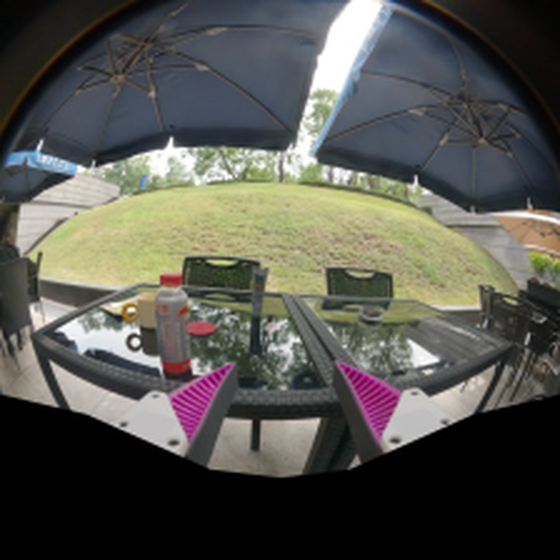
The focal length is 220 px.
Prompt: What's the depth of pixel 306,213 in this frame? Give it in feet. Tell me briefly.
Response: Close to 14 feet.

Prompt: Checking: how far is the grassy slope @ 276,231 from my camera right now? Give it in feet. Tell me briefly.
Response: Looks like 13 feet.

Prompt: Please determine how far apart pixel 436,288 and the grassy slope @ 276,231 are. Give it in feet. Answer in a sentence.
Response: I'd say 12 feet.

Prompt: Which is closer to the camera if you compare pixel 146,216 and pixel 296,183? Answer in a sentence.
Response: The nearer one is pixel 146,216.

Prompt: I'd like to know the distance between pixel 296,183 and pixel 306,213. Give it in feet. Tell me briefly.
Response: Looks like 3 feet.

